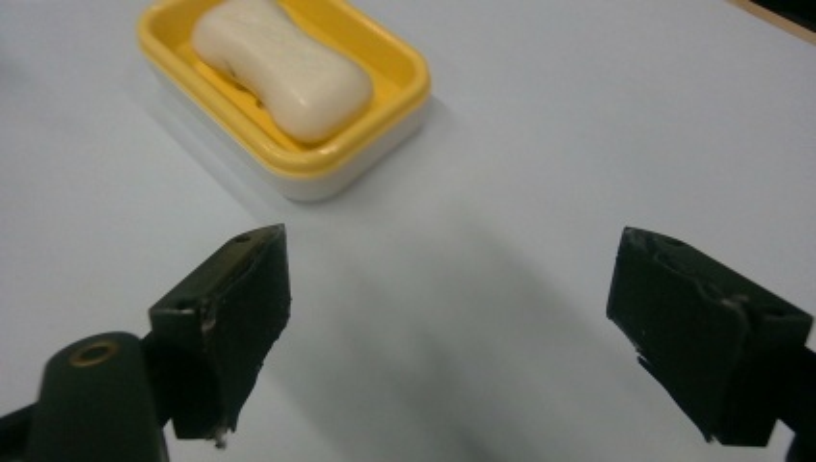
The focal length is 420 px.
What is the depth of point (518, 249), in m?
0.202
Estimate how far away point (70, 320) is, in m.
0.167
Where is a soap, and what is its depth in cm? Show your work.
Position in the image: (310, 85)
Edges: (254, 95), (307, 34)
Span in the image = √((307 - 254)² + (95 - 34)²) = 81 px
Actual span ≈ 3.8 cm
Distance = focal length · actual span / span in the image = 420 · 3.8 / 81 = 19.7 cm
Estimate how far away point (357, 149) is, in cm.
18.0
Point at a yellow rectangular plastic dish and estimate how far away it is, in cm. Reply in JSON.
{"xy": [312, 168], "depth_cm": 17.1}
